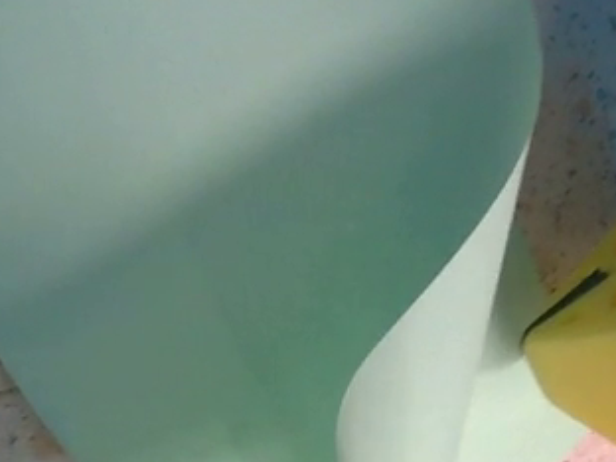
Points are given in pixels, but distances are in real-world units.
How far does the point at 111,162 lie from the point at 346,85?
0.044m

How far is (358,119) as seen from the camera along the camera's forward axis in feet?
0.459

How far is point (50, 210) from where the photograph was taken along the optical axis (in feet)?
0.385

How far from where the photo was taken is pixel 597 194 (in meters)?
0.166

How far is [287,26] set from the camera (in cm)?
13.4

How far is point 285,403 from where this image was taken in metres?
0.134

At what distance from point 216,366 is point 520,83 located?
0.273ft

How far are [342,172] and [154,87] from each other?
3.6cm

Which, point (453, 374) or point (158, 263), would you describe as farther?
point (453, 374)

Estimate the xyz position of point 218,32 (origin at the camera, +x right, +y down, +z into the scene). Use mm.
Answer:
(-15, -33, 128)

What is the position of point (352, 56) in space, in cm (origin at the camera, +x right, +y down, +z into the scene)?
(0.8, -3.1, 13.9)

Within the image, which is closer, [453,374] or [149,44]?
[149,44]

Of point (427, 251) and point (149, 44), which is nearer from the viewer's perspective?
point (149, 44)

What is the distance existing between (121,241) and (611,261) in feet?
0.286

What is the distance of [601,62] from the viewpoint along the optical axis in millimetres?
166

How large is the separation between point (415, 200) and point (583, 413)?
0.163ft

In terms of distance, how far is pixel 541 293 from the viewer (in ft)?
0.525

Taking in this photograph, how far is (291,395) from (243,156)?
0.042m

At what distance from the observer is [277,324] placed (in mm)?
134

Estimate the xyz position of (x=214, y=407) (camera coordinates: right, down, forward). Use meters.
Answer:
(-0.016, 0.030, 0.129)

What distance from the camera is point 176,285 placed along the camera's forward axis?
0.413 feet
